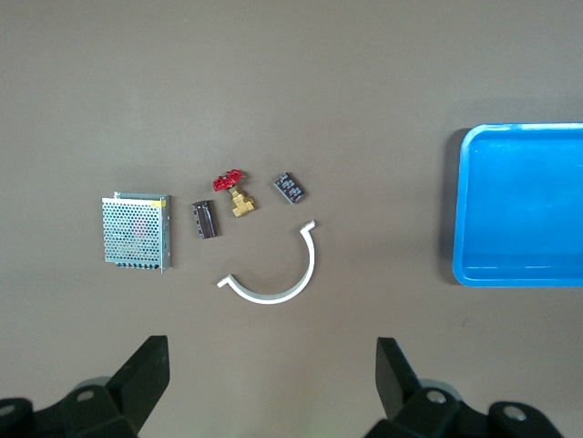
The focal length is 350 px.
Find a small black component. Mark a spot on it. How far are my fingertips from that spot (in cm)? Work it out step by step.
Where the fingertips would meet: pixel (272, 356), depth ≈ 16.4 cm
Small black component: pixel (286, 184), depth ≈ 57.8 cm
Ahead = object depth - fingertip depth = 57.8 - 16.4 = 41.4 cm
Right of the fingertips ≈ -0.3 cm
Down from the fingertips ≈ -12.4 cm
Total distance = √(ahead² + right² + down²) = √(41.4² + (-0.3)² + (-12.4)²) = 43.2 cm
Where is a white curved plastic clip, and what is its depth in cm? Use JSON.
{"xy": [253, 297], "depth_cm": 62.0}
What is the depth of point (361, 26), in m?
0.550
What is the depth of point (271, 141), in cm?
58.7
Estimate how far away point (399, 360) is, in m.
0.128
